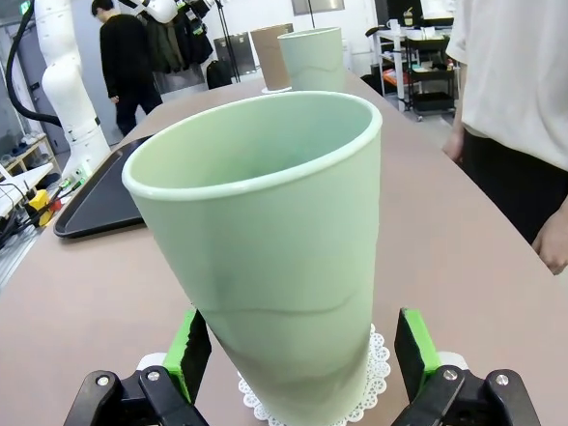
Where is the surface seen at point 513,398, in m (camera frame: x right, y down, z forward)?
(0.060, 0.049, 0.068)

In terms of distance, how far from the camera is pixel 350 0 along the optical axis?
3.598 m

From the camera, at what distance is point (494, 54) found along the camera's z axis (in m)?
0.427

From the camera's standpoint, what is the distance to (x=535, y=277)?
21.8 centimetres

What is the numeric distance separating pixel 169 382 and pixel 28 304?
1.141 ft

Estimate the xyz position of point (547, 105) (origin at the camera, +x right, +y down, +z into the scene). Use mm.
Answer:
(371, -155, 378)

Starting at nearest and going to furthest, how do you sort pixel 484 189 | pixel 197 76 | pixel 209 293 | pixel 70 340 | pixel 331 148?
pixel 209 293 → pixel 331 148 → pixel 70 340 → pixel 484 189 → pixel 197 76

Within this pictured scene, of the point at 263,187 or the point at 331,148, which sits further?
the point at 331,148

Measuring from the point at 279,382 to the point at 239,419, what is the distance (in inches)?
3.32

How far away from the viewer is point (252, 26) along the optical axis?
3.714 meters

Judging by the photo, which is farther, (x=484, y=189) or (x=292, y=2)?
(x=292, y=2)

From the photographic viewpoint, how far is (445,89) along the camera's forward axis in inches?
111.38

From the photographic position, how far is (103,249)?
1.225 feet

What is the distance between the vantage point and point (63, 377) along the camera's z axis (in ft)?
0.741

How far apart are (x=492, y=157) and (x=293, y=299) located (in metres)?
0.592

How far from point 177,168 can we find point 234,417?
15.5 centimetres

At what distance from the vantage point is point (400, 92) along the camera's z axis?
9.312ft
